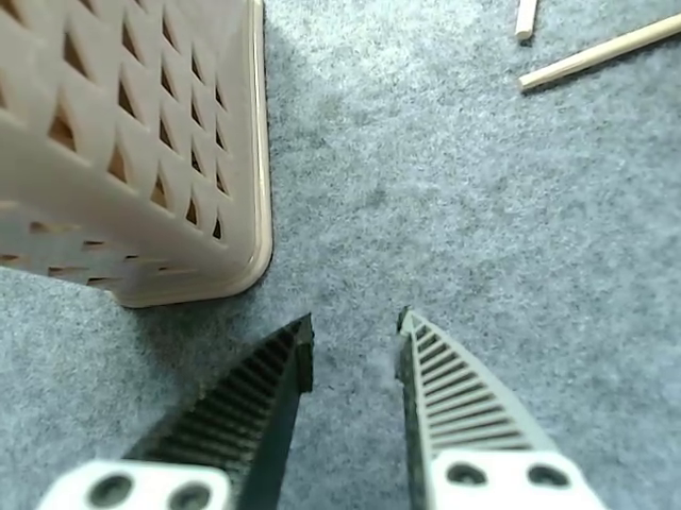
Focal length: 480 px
how far away is point (600,49) from the camera in this shot -> 166 mm or so.
Need depth of point (295,61) from the camera. -> Depth: 199 mm.
Point (443,34) and point (197,54): which one is nearer to the camera? -> Point (197,54) is the nearer one.
